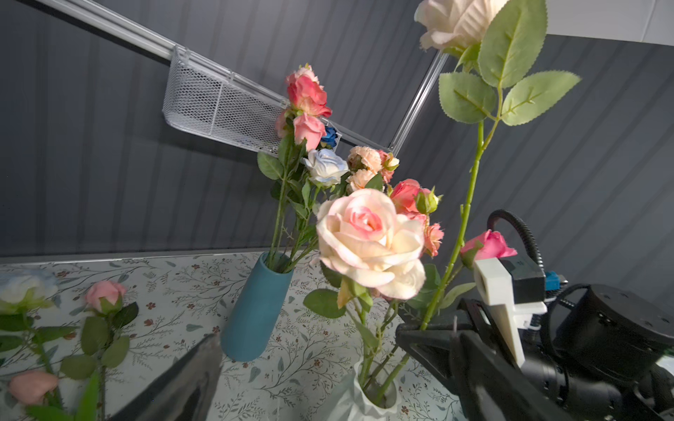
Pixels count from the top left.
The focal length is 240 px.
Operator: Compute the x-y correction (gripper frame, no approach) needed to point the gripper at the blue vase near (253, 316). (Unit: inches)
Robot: Left by 6 in, down by 11 in.
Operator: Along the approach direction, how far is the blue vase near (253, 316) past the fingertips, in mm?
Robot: 260 mm.
